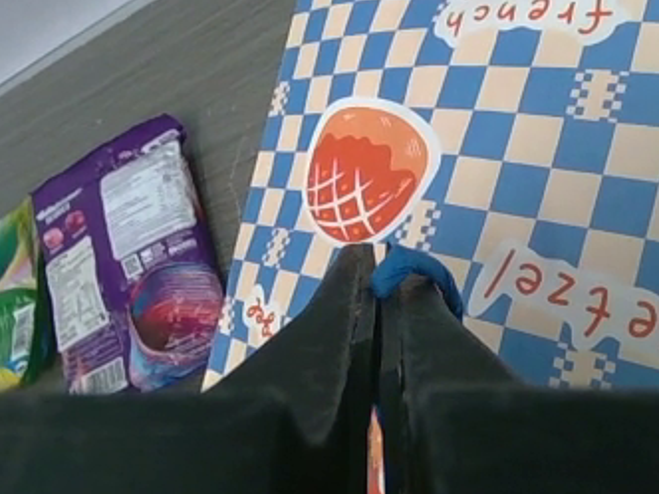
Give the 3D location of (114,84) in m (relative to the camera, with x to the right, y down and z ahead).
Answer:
(-0.154, -0.117, 0.562)

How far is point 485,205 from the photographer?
0.200 m

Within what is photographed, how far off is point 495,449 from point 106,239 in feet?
1.570

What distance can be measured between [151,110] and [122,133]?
3.1cm

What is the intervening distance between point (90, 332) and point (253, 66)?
0.190 m

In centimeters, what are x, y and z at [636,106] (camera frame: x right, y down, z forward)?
(7.6, -3.5, 18.6)

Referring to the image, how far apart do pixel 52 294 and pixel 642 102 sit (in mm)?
424

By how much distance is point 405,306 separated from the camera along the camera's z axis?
0.110 m

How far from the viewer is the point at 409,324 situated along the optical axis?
0.102 meters

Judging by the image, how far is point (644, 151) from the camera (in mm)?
182

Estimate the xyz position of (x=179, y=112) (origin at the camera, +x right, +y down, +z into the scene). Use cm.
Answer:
(-9.8, -8.9, 51.6)

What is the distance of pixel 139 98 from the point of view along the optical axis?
542 millimetres

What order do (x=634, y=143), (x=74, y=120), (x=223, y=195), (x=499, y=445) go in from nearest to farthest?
(x=499, y=445), (x=634, y=143), (x=223, y=195), (x=74, y=120)

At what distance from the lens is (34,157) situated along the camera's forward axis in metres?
0.606

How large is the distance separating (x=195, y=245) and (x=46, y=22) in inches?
10.40

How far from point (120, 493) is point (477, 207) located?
0.174m

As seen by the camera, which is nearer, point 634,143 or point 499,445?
point 499,445

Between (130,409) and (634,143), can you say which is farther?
(634,143)

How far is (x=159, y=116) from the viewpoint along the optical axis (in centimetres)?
49.0

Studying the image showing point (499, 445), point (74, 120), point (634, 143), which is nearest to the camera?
point (499, 445)

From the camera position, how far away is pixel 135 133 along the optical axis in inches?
19.61

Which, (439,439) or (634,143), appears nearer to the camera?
(439,439)

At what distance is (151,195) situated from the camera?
47.8cm
